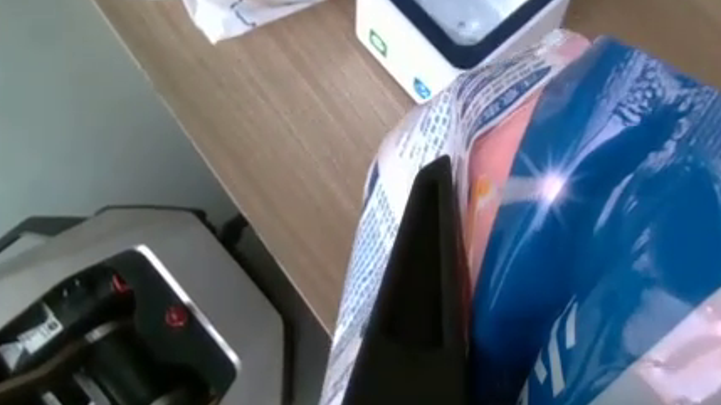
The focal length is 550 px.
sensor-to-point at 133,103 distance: 1180 mm
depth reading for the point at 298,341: 1008 mm
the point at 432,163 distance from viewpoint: 117 mm
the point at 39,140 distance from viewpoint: 1169 mm
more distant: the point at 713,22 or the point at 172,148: the point at 172,148
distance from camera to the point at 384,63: 370 mm
